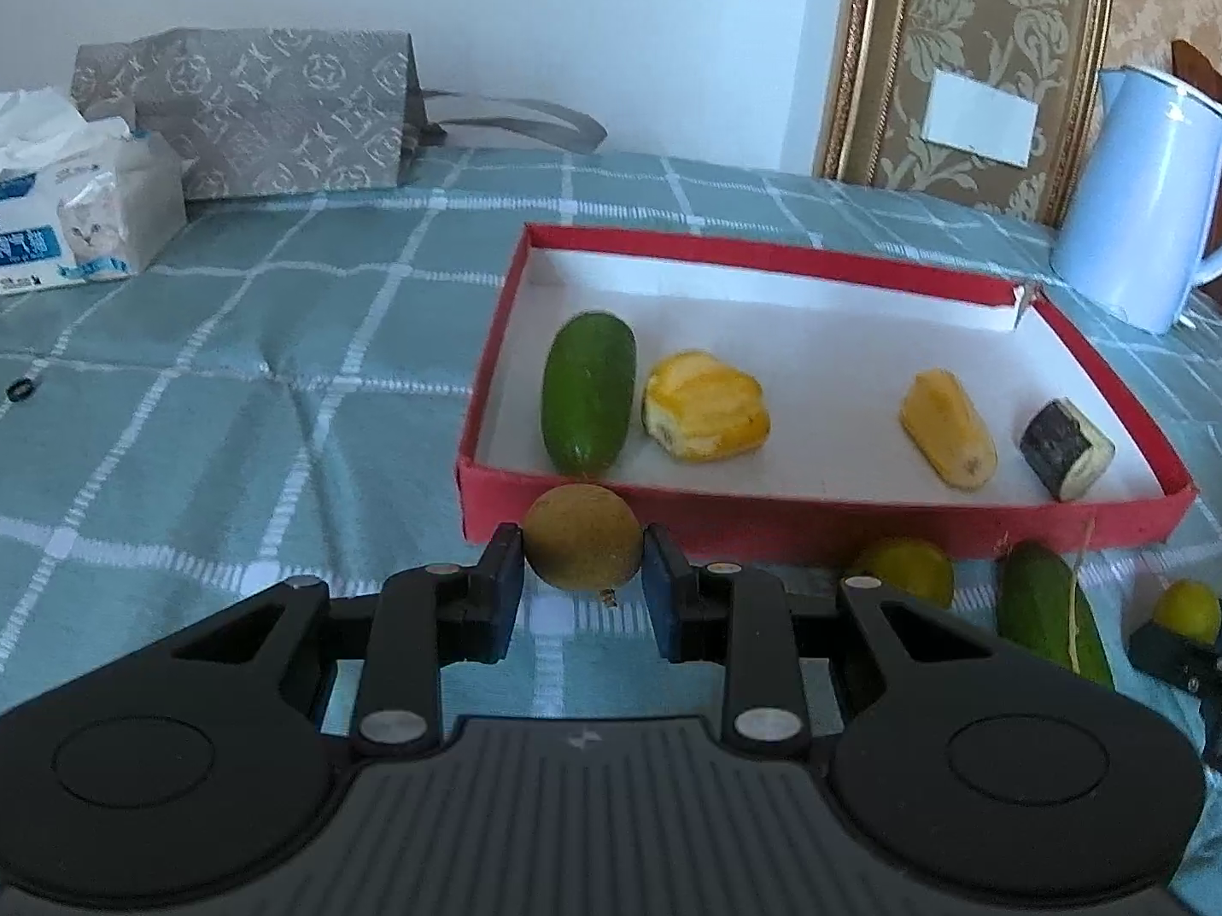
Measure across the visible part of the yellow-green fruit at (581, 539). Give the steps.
True size ≈ 2.4 cm
Edge pixels: (581, 484), (581, 590)
Size in the image = 590 - 484 = 106 px
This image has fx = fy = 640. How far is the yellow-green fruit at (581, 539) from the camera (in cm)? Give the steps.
Distance from the camera = focal length · true size / size in the image = 640 · 2.4 / 106 = 14.5 cm
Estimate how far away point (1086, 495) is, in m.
0.222
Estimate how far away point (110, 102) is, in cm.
31.7
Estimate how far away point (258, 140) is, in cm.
39.7
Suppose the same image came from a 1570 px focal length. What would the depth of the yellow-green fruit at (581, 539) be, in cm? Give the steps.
Distance from the camera = focal length · true size / size in the image = 1570 · 2.4 / 106 = 35.5 cm
